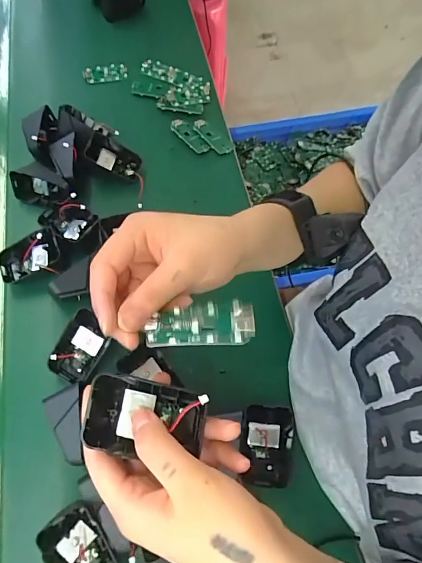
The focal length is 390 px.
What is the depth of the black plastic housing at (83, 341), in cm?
37.7
